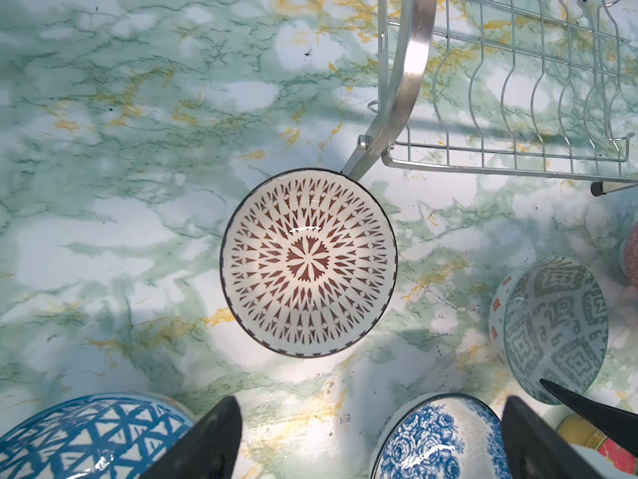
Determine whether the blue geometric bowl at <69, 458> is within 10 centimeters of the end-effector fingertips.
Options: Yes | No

No

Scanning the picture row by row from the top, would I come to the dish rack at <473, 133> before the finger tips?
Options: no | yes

yes

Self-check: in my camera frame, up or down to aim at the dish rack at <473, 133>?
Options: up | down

up

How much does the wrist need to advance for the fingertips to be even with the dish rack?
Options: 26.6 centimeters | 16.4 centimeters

26.6 centimeters

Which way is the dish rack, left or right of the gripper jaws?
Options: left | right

right

